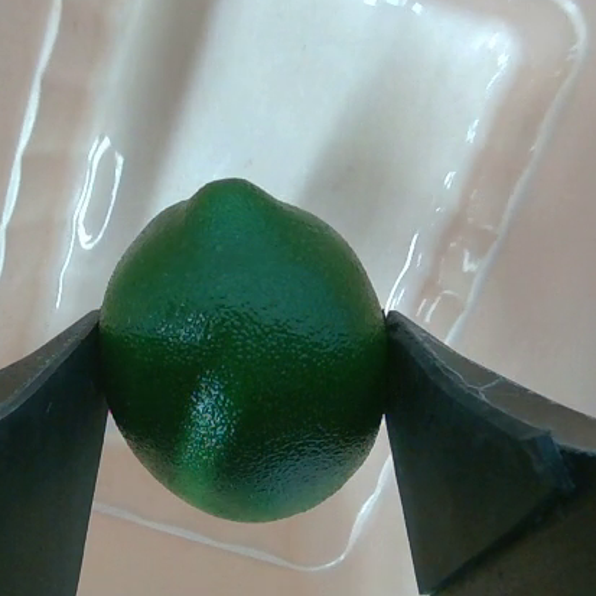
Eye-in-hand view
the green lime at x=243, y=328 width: 0.071m.
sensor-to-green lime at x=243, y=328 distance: 0.110m.
